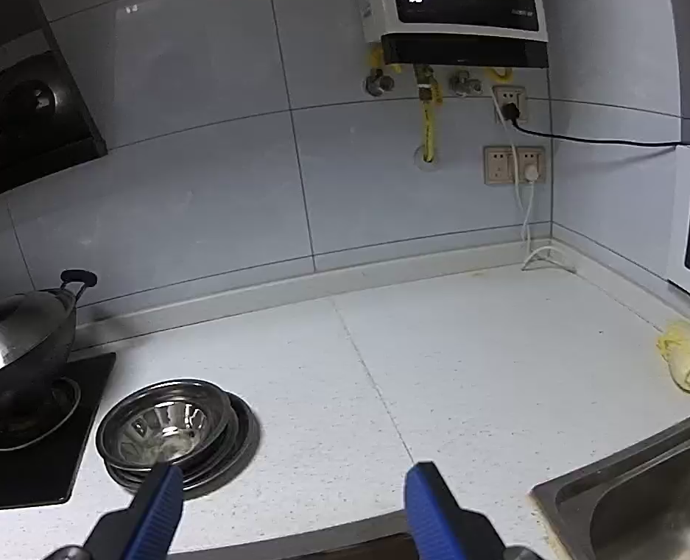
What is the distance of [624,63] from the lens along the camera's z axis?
26.15 inches

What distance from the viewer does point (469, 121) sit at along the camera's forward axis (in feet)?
2.955

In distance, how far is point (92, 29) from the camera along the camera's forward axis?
664 millimetres

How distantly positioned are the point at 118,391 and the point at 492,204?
2.829 feet

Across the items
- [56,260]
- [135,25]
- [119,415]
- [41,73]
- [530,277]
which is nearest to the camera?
[119,415]

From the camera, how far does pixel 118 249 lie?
82.5 cm

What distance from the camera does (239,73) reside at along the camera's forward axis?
2.537 feet

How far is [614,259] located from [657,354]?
254mm

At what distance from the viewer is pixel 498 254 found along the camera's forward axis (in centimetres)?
101.1

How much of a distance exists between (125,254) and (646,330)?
1.033 meters

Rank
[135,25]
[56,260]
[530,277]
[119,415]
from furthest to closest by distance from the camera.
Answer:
[530,277], [56,260], [135,25], [119,415]

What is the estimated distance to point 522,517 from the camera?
0.403 meters

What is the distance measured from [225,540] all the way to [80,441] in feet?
0.966

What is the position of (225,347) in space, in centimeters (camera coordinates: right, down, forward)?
(-21.6, 12.1, 78.6)

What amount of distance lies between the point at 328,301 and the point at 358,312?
0.085m

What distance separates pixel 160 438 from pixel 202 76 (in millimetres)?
642

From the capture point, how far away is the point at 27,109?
0.608 m

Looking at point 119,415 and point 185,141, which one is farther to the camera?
point 185,141

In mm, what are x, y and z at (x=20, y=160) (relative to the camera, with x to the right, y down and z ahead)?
(-567, -244, 634)

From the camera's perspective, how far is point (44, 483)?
1.493 feet

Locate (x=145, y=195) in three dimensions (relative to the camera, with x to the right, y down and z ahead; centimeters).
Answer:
(-38.1, -17.6, 80.5)

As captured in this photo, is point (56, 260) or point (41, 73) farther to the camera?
point (56, 260)
